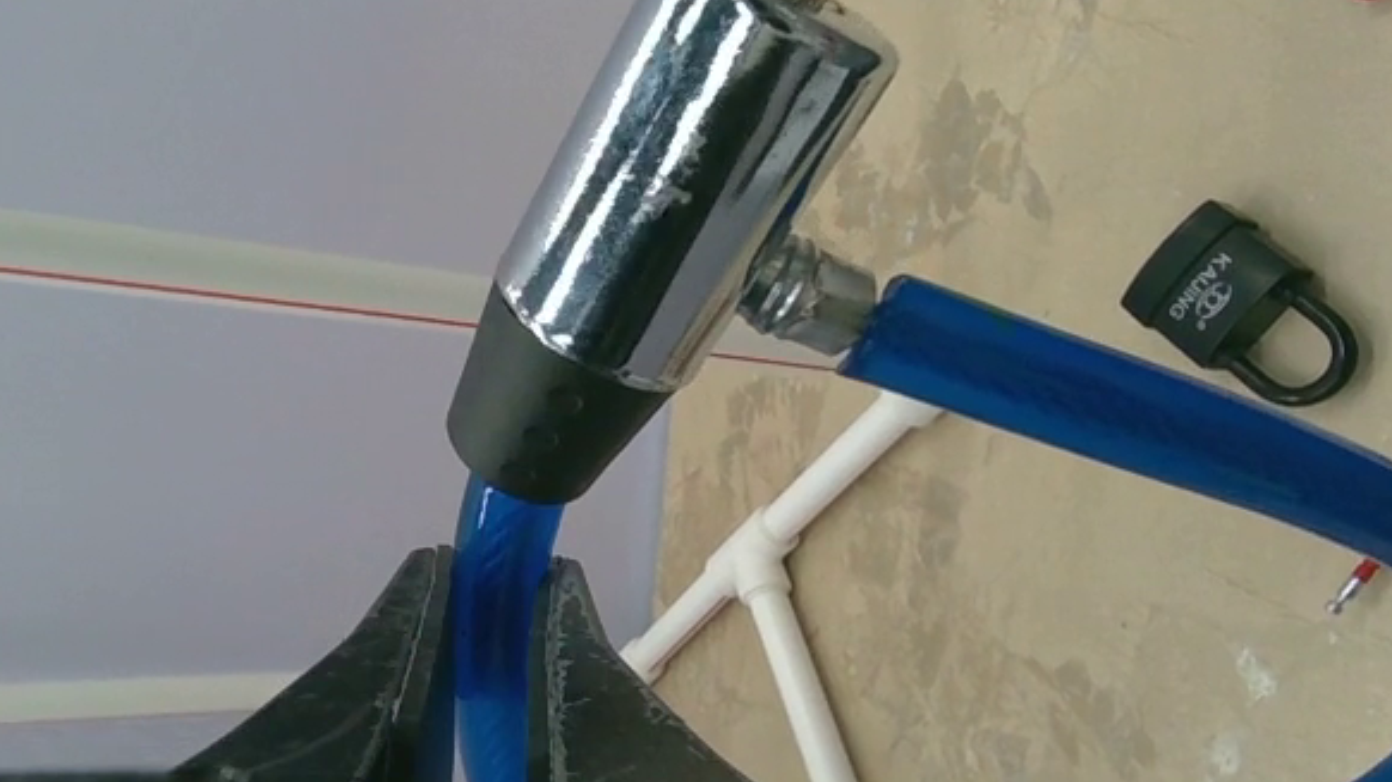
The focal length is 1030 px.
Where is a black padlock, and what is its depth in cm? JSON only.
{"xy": [1218, 285], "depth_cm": 41.7}
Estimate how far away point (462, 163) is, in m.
0.778
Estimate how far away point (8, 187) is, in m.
0.643
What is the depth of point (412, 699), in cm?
9.1
